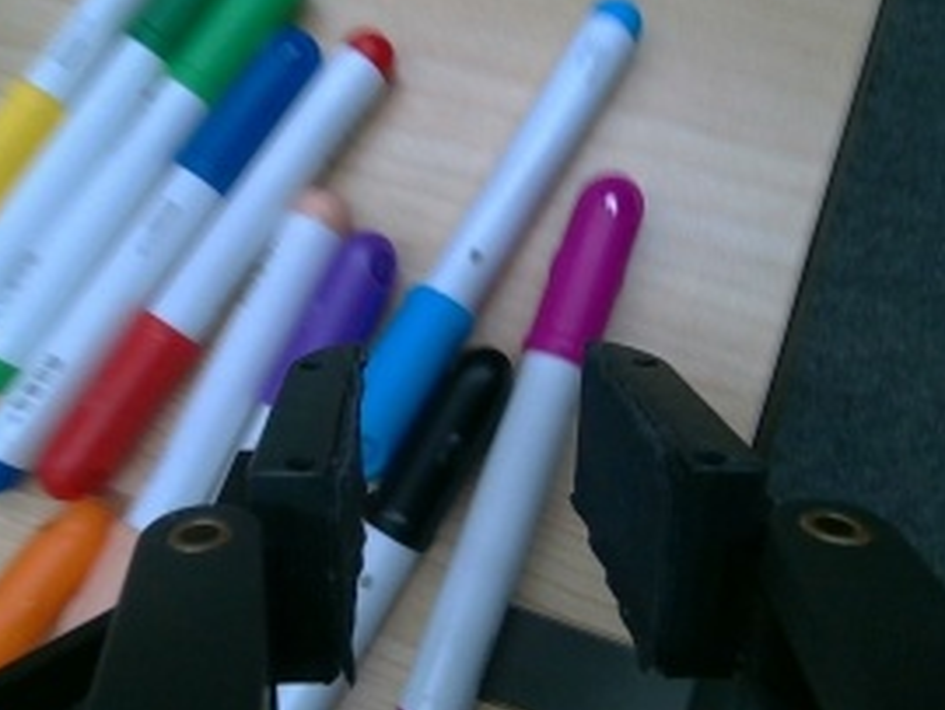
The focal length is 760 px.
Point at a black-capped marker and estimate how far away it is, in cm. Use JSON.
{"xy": [449, 438], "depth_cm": 16.8}
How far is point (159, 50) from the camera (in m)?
0.194
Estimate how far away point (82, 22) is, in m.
0.199
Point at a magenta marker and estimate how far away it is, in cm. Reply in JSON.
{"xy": [579, 260], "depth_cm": 17.2}
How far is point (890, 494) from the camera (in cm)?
78.7
